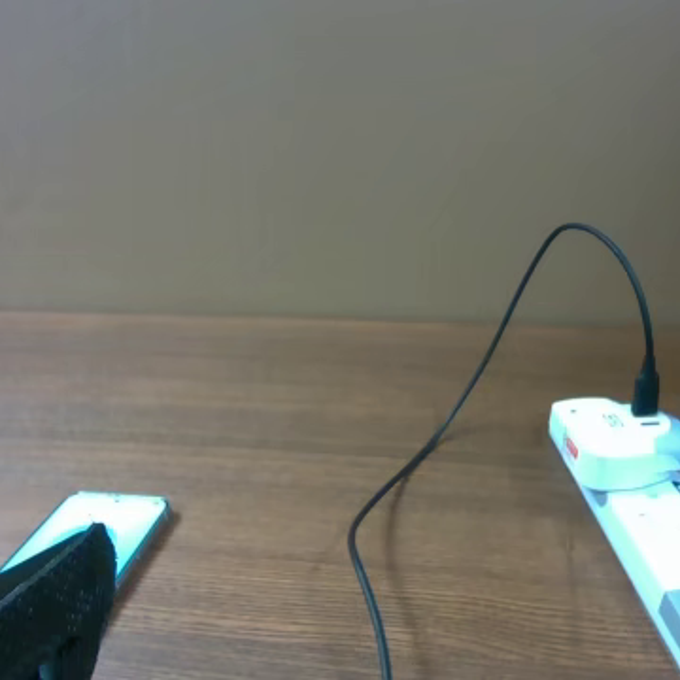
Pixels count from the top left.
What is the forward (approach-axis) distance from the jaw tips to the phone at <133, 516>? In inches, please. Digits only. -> 8.4
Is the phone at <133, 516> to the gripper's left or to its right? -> left
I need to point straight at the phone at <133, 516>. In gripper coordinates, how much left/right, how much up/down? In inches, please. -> 6.5 to the left / 6.9 down
